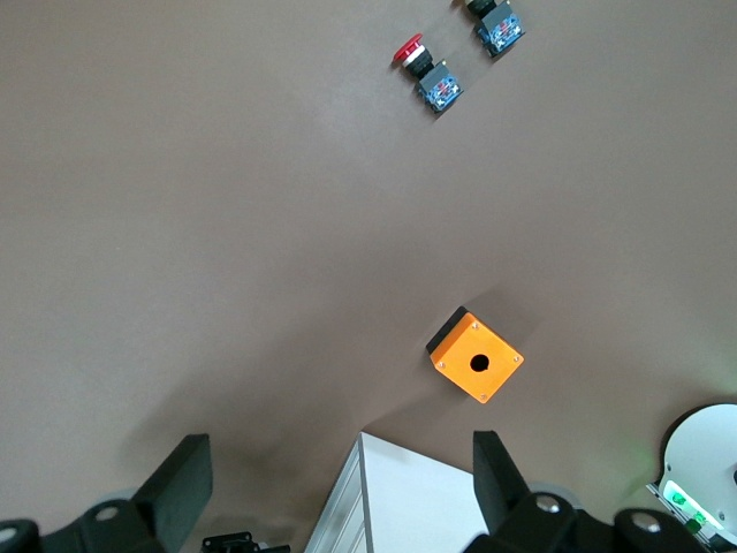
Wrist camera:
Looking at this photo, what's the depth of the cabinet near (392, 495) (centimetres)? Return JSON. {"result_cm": 46.4}
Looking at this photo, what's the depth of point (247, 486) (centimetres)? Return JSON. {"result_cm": 59.1}
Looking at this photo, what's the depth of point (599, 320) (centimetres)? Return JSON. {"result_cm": 56.5}
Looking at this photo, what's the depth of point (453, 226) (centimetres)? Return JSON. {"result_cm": 53.0}
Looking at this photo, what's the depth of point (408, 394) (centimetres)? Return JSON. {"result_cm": 57.4}
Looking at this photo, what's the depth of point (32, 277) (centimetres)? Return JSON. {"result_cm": 52.0}
